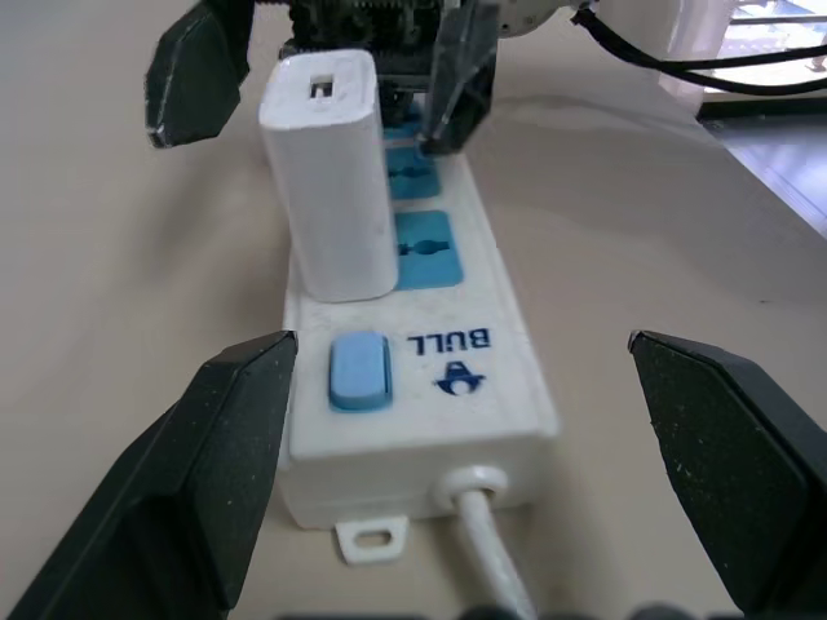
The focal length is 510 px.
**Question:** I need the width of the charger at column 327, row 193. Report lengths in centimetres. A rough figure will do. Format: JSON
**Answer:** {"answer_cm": 2}

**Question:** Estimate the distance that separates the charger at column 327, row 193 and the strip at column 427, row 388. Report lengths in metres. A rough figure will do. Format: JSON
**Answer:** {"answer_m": 0.05}

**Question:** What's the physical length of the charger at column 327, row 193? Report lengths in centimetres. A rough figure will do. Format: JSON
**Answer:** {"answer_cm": 6}

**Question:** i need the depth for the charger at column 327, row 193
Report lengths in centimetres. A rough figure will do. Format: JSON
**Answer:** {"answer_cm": 11}

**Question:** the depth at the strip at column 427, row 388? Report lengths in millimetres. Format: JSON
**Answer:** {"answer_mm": 110}

